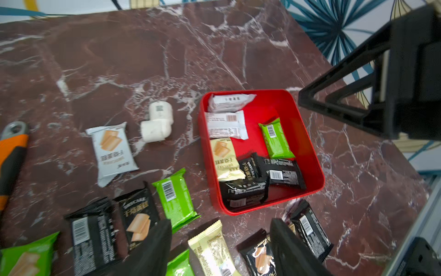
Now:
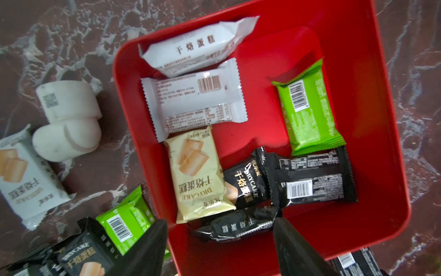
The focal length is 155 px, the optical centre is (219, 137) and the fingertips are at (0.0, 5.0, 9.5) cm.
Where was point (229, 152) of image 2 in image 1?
[239, 152]
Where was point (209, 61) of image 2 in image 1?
[232, 108]
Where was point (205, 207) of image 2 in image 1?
[230, 171]
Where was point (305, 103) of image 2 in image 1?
[274, 134]
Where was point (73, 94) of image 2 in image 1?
[169, 108]
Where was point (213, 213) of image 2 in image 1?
[233, 178]
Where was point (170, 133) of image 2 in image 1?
[209, 137]
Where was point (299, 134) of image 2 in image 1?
[273, 148]
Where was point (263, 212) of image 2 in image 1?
[260, 179]
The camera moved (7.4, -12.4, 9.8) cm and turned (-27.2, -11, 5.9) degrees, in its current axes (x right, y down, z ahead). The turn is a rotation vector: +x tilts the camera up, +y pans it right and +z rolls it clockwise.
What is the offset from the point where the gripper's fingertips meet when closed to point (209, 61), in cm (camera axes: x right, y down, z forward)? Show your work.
In image 1: (232, 108)
Lens distortion: small
Corrected for the turn = (232, 108) rotated by (27.2, 11, -5.9) degrees = (262, 10)
Shift in x = 262 − 209 = 53 px
Pixels from centre = 262 − 219 = 43 px
Depth = (focal length × move right − pixels from centre × move ahead) / shift = (155 × 7.4 − 43 × 9.8) / 53 = (1147 − 421.4) / 53 = 725.6 / 53 = 13.7 cm
Right of the camera ≈ -0.9 cm
Down from the camera ≈ -6.4 cm
Offset = (right, down, depth) − fingertips = (-0.9, -6.4, 13.7) − (0.0, 5.0, 9.5) = (-0.9, -11.4, 4.2) cm
Would the fingertips close on that exact spot? no
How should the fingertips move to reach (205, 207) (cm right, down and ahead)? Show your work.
In image 1: (230, 171)
Lens distortion: small
Corrected for the turn = (230, 171) rotated by (27.2, 11, -5.9) degrees = (261, 93)
Shift in y = 93 − 207 = -114 px
Pixels from centre = 93 − 137 = -44 px
Depth = (focal length × move down − pixels from centre × move ahead) / shift = (155 × (-12.4) − (-44) × 9.8) / (-114) = (-1922 − (-431.2)) / (-114) = -1490.8 / (-114) = 13.1 cm
Right of the camera ≈ -1.2 cm
Down from the camera ≈ 5.6 cm
Offset = (right, down, depth) − fingertips = (-1.2, 5.6, 13.1) − (0.0, 5.0, 9.5) = (-1.2, 0.6, 3.6) cm
Would the fingertips close on that exact spot? no
